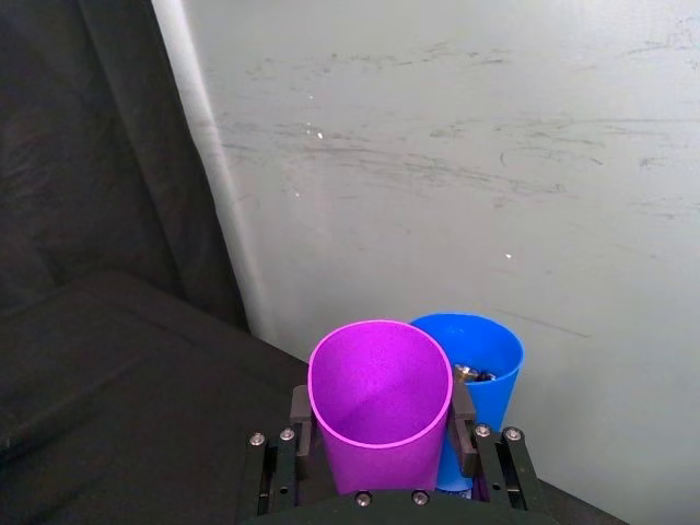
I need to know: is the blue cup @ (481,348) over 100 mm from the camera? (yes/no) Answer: Yes
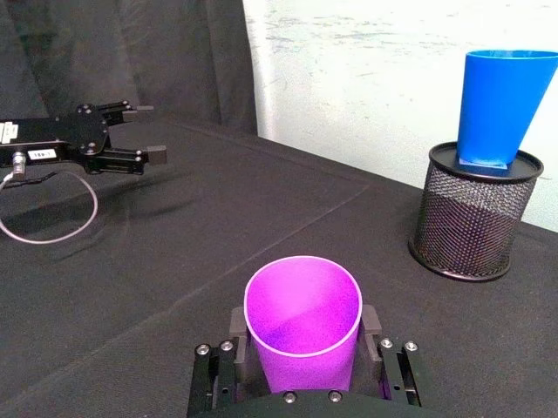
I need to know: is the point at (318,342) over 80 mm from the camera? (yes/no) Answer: Yes
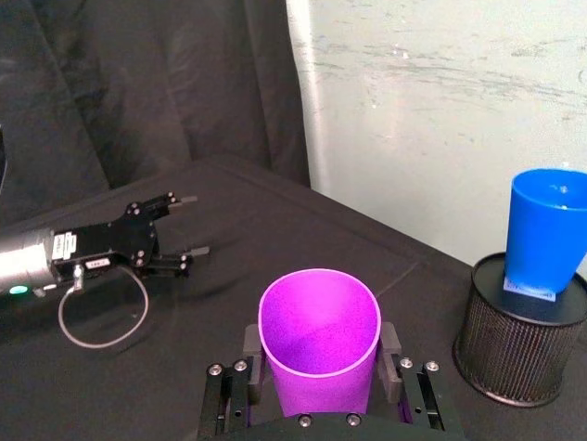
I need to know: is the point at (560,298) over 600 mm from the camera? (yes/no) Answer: No
